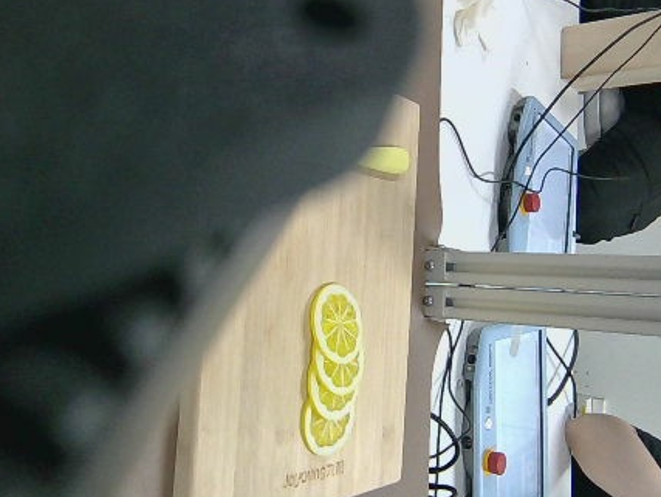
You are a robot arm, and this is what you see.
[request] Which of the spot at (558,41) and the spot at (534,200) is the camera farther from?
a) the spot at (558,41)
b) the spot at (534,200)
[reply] a
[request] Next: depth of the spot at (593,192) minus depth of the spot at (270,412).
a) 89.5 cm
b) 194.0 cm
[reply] a
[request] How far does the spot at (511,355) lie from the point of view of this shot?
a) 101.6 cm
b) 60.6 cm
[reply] a
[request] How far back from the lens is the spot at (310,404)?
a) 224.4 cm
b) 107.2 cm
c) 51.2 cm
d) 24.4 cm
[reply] c
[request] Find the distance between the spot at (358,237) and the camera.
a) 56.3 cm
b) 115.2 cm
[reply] a
